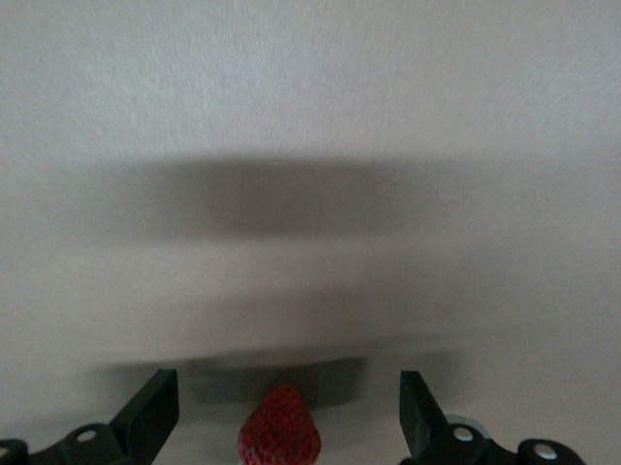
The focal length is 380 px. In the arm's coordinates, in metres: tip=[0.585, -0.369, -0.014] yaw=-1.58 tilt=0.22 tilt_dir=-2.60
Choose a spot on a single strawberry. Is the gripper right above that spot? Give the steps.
Single strawberry: pixel (279, 439)
Where the gripper would land: (289, 378)
Offset right in the picture ≈ -0.006 m
Offset up in the picture ≈ -0.006 m
Picture right, in the arm's axes = (cos(yaw), sin(yaw)) = (cos(-1.58), sin(-1.58)) = (-0.009, -1.000)
Picture up, in the arm's axes = (-sin(yaw), cos(yaw)) = (1.000, -0.009)
Move = offset right · picture right + offset up · picture up = -0.006 · (-0.009, -1.000) + (-0.006) · (1.000, -0.009) = (-0.006, 0.006) m
New position = tip + move = (0.585, -0.369) + (-0.006, 0.006) = (0.579, -0.363) m
Length of the move = √((-0.006)² + 0.006²) = 0.008 m
Lined up (within 0.02 m)? 0.008 < 0.02, so yes
